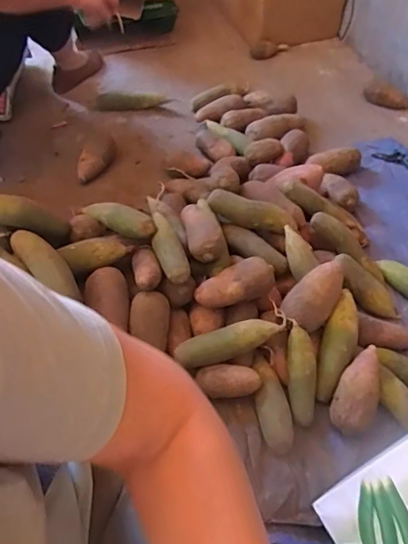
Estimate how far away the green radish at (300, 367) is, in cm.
89.0
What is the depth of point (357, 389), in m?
0.847
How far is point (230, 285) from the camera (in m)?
0.907
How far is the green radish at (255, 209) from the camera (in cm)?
104.7
